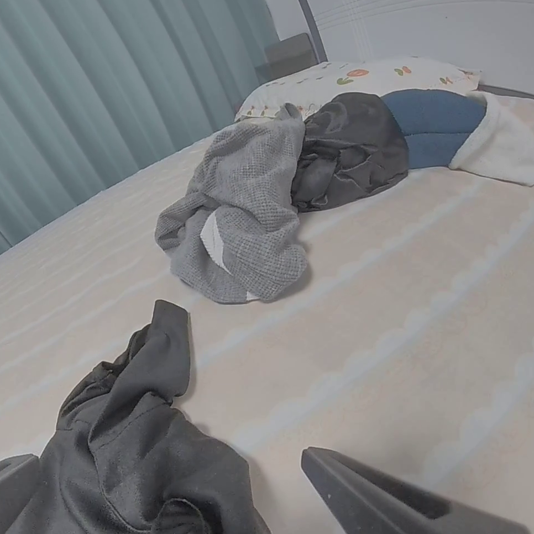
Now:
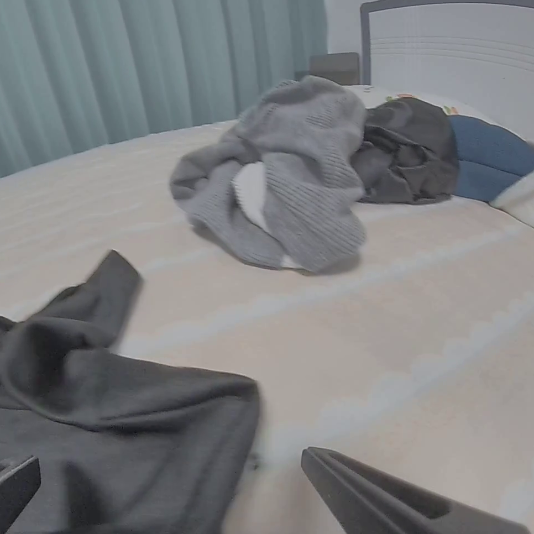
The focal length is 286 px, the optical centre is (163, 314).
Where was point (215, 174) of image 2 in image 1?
[188, 226]
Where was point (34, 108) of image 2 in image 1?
[27, 171]
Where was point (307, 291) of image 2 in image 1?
[266, 318]
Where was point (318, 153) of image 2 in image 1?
[251, 206]
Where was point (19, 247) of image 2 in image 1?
[51, 319]
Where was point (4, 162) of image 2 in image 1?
[15, 227]
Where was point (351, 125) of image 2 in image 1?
[284, 159]
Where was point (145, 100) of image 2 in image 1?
[125, 136]
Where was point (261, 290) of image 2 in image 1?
[231, 325]
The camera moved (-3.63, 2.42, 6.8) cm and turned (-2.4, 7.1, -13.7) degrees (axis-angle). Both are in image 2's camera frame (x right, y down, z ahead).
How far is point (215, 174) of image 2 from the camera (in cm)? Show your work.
Same point in image 1: (188, 226)
Lens distortion: too large to triangulate
Estimated depth ~ 25.2 cm
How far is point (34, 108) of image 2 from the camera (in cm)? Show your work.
Same point in image 1: (27, 171)
Lens distortion: too large to triangulate
Estimated depth ~ 102.9 cm
